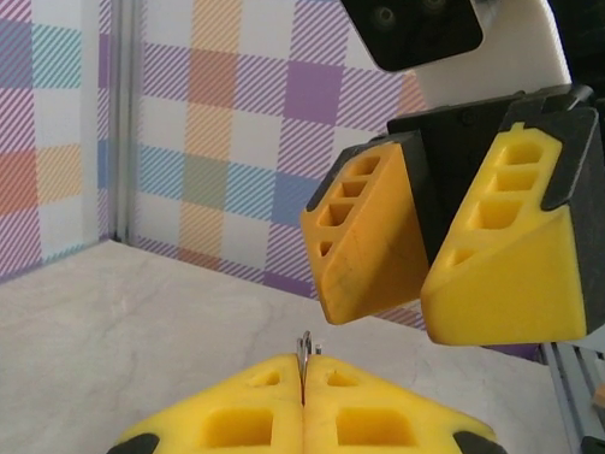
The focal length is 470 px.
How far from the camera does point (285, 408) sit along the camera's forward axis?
71 mm

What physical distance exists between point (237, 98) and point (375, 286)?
66.9 cm

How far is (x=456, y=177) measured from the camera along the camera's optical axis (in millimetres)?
173

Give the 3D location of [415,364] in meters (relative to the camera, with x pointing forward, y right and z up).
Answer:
(0.583, 0.138, -0.167)

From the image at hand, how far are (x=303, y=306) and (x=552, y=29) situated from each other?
22.68 inches

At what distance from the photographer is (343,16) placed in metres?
0.673

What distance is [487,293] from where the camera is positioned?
0.104m

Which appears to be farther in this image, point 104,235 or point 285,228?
point 104,235

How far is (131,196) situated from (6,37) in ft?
1.102

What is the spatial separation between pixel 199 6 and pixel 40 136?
1.043 feet

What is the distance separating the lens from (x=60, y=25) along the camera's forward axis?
677 millimetres

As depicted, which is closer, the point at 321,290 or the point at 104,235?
the point at 321,290

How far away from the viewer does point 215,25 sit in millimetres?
740

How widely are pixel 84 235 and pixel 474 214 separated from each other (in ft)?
2.693

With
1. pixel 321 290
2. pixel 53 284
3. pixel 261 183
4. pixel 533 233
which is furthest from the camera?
pixel 261 183

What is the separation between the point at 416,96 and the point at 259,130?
254mm

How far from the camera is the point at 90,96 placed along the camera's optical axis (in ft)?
2.510

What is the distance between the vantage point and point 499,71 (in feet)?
0.519

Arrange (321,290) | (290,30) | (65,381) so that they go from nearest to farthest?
(321,290) → (65,381) → (290,30)

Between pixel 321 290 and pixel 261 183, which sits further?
pixel 261 183

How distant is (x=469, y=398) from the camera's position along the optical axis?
21.04 inches

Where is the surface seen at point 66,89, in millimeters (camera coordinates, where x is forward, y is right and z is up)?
(714, -365, 212)

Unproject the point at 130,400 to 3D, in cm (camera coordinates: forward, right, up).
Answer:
(46.0, -16.6, -16.7)
